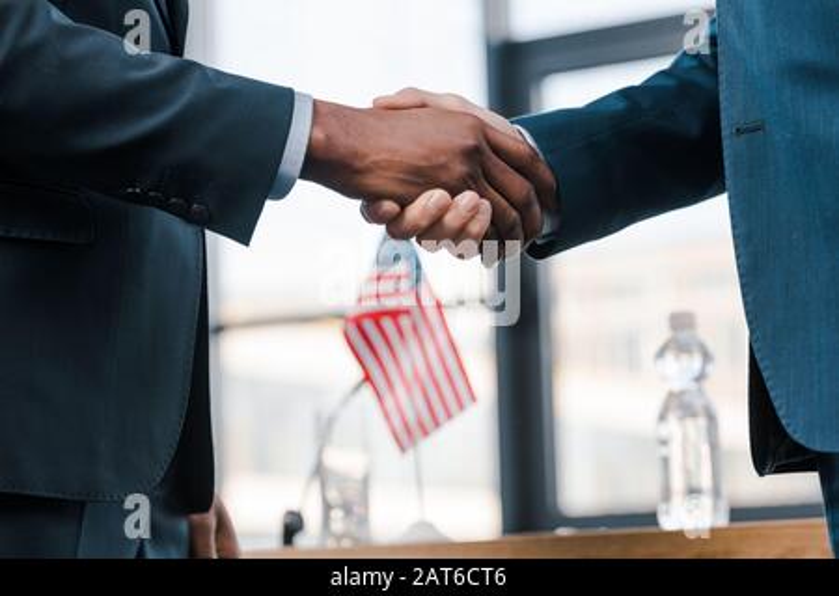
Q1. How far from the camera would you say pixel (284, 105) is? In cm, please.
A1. 173.8 cm or so.

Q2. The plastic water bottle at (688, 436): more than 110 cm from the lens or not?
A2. yes

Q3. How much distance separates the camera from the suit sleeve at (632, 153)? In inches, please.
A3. Roughly 77.5 in from the viewpoint.

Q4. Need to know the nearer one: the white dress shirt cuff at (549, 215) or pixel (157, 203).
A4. Pixel (157, 203) is nearer the lens.

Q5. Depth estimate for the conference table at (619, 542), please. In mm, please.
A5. About 2007 mm from the camera.

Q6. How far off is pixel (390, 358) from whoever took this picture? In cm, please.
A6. Maybe 254.2 cm.

